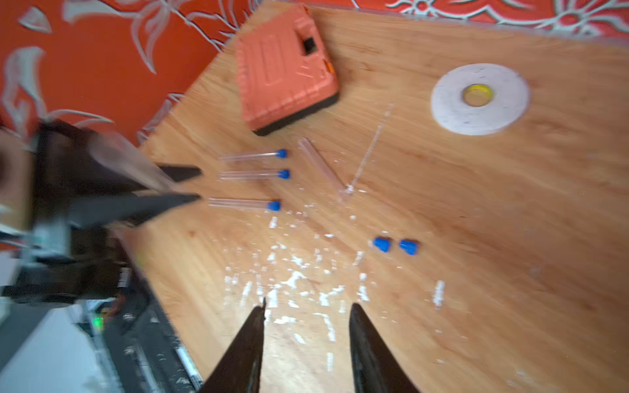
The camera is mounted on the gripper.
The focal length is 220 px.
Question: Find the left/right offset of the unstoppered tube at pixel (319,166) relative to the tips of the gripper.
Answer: 1.8 centimeters to the right

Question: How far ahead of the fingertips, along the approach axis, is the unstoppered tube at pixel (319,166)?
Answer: around 30.8 centimeters

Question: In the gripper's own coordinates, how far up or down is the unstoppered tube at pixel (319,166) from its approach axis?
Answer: 5.0 centimeters down

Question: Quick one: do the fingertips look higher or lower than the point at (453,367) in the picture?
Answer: higher

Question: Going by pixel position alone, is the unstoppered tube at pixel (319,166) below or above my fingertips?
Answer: above

